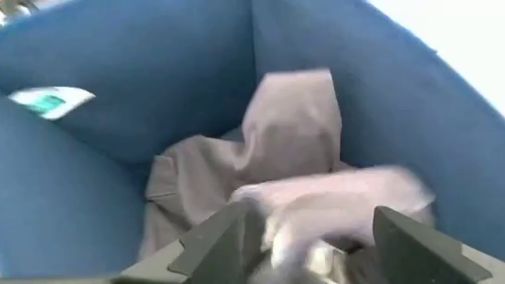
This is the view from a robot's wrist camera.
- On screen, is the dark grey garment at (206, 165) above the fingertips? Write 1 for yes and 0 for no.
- 1.
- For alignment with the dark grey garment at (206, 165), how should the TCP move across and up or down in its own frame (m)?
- It's 0.100m left and 0.065m down.
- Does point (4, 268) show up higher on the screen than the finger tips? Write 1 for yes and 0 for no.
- 0.
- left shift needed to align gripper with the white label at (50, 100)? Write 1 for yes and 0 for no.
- 1
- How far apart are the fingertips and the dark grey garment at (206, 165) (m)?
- About 0.257m.
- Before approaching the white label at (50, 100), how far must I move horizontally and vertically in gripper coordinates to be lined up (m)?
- It's 0.201m left and 0.022m up in the gripper's frame.
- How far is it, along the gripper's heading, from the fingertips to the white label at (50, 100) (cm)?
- Roughly 14.6cm ahead of the tips.
